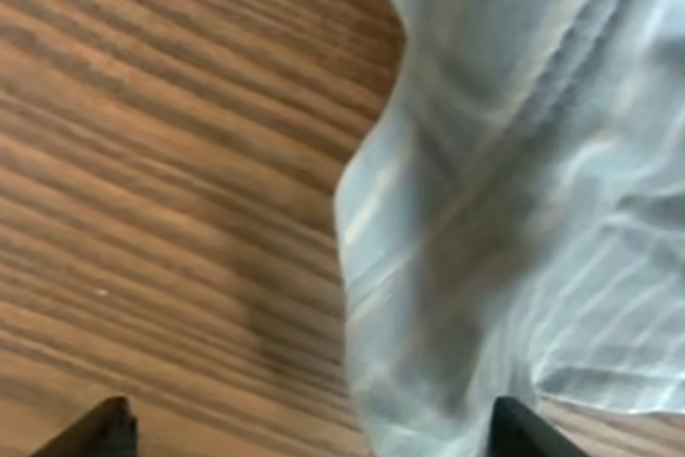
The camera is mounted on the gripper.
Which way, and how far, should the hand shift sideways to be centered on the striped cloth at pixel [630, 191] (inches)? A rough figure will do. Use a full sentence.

Compared with the fingertips, the striped cloth at pixel [630, 191] sits off to the side by 2 in right.

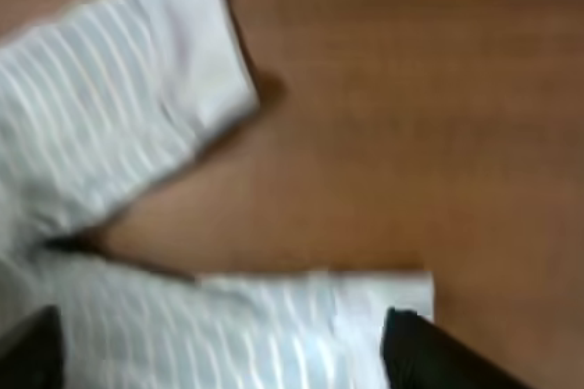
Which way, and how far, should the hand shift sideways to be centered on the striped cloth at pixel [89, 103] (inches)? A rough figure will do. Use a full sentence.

Compared with the fingertips, the striped cloth at pixel [89, 103] sits off to the side by 3 in left.

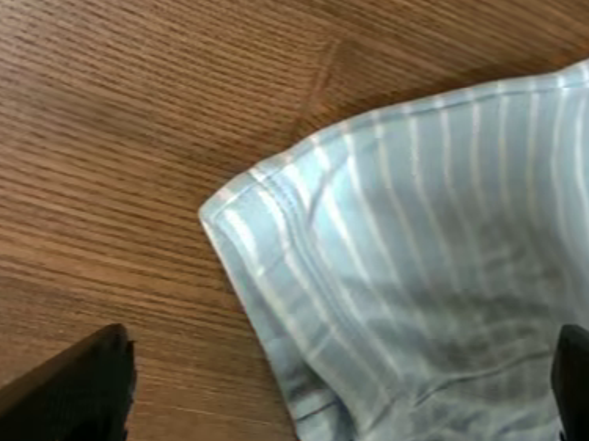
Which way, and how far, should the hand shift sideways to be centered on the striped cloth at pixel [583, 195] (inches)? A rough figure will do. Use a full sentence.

Compared with the fingertips, the striped cloth at pixel [583, 195] sits off to the side by 3 in right.

